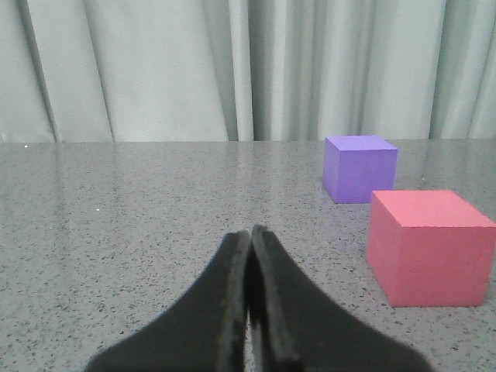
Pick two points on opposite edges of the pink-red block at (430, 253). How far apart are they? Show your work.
True size: about 8.1 cm
Edges: (430, 191), (430, 305)
Apparent size = 305 - 191 = 114 px
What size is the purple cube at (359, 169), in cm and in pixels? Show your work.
True size: about 8.1 cm
Edges: (323, 169), (395, 169)
Apparent size = 395 - 323 = 72 px
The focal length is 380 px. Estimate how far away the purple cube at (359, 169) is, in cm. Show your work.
Distance = focal length * true size / apparent size = 380 * 8.1 / 72 = 42.8 cm
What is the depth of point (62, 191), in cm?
44.8
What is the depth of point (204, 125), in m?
0.654
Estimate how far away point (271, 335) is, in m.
0.064
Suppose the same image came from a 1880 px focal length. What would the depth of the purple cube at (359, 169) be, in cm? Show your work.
Distance = focal length * true size / apparent size = 1880 * 8.1 / 72 = 211.5 cm
